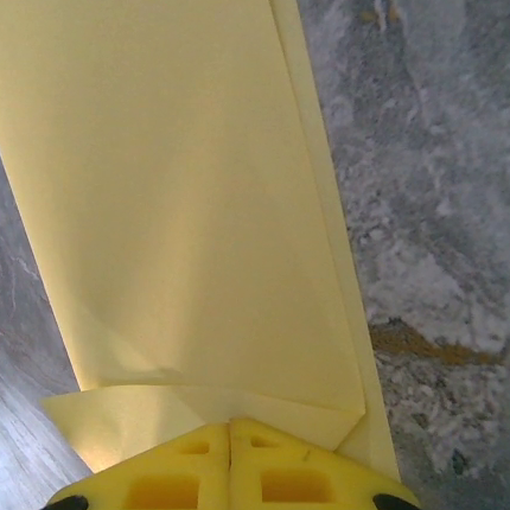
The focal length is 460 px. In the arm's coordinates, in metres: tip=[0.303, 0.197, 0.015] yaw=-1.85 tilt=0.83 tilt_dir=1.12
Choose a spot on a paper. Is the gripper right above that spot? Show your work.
Paper: pixel (154, 114)
Spot straight below the gripper: (239, 439)
Error right in the picture ≈ -0.019 m
Error up in the picture ≈ 0.064 m
Picture right, in the arm's axes = (cos(yaw), sin(yaw)) = (cos(-1.85), sin(-1.85)) = (-0.276, -0.961)
Picture up, in the arm's axes = (-sin(yaw), cos(yaw)) = (0.961, -0.276)
Move = error right × picture right + error up × picture up = -0.019 × (-0.276, -0.961) + 0.064 × (0.961, -0.276) = (0.067, 0.001) m
Goal = tip + move = (0.303, 0.197) + (0.067, 0.001) = (0.370, 0.198) m
Length of the move = √(0.067² + 0.001²) = 0.067 m
Lined up (within 0.02 m)? 0.067 ≥ 0.02, so no
